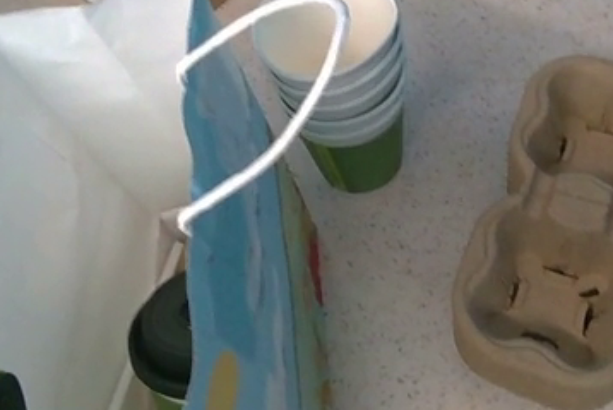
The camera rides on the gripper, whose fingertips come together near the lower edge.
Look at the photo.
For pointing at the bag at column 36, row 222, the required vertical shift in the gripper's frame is down.
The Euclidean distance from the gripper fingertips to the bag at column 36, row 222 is 0.31 meters.
